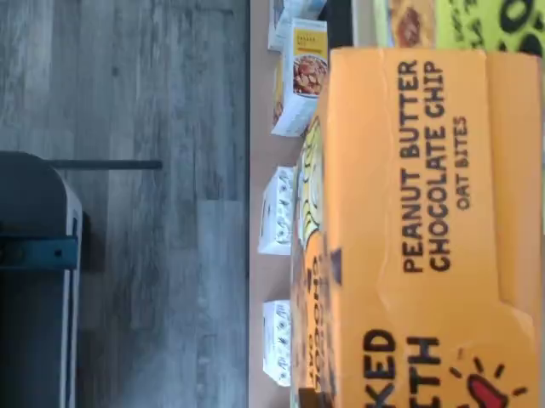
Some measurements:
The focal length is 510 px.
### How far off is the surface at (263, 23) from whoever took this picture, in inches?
The camera is 41.2 in from the surface at (263, 23).

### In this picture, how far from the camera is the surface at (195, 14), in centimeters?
Close to 111.2 cm.

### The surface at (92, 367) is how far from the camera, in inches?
About 37.1 in from the camera.

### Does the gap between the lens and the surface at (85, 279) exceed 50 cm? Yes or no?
Yes.

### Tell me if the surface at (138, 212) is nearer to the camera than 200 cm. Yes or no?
Yes.

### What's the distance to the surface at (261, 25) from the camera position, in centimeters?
Somewhere near 104.6 cm.

